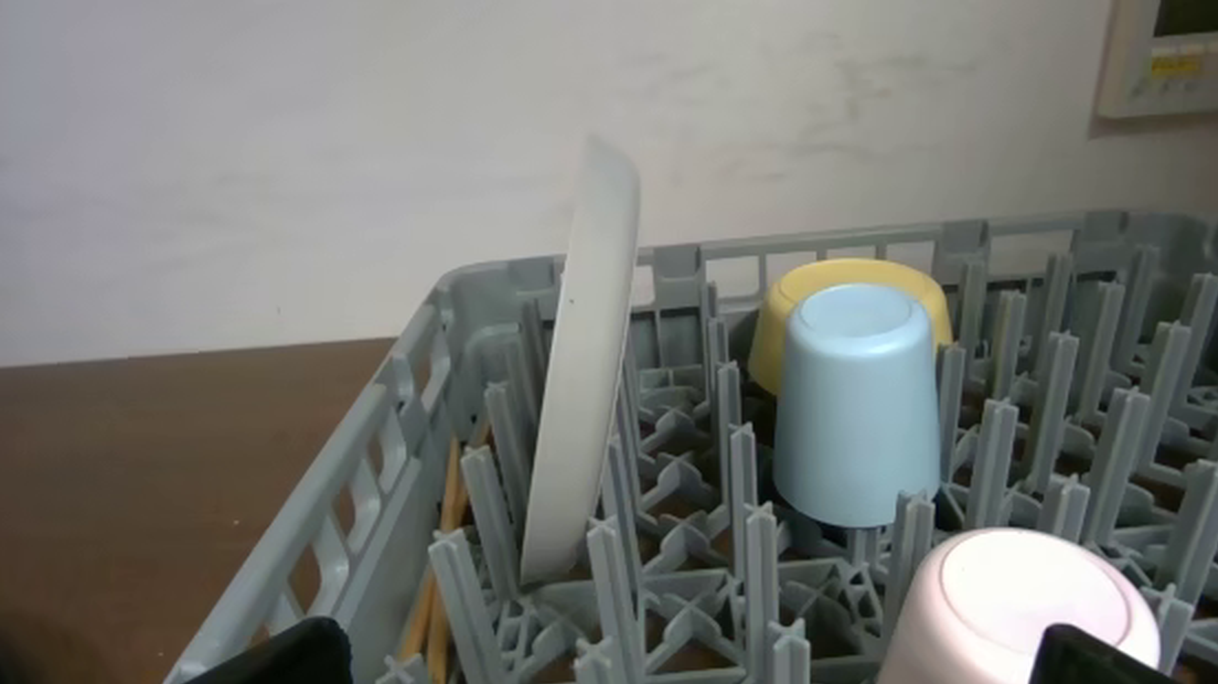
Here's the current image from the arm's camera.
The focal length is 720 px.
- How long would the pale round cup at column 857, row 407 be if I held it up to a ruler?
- 0.10 metres
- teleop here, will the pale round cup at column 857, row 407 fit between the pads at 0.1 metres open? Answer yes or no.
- Yes
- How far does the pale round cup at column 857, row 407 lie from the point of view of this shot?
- 0.28 metres
